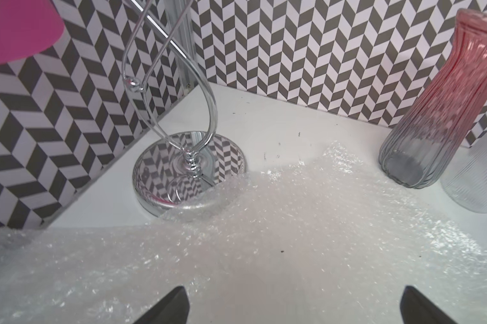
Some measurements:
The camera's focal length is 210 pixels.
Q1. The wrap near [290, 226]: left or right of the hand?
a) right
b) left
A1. a)

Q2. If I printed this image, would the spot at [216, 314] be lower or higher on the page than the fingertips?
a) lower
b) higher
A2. a)

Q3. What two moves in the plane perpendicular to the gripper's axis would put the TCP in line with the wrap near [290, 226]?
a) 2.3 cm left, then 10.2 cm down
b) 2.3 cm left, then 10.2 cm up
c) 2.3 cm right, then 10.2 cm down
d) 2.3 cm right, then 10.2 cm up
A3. c)

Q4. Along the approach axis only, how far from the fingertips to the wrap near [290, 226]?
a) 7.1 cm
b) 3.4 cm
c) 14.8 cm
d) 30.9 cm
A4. c)

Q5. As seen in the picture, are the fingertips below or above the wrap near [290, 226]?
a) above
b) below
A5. b)

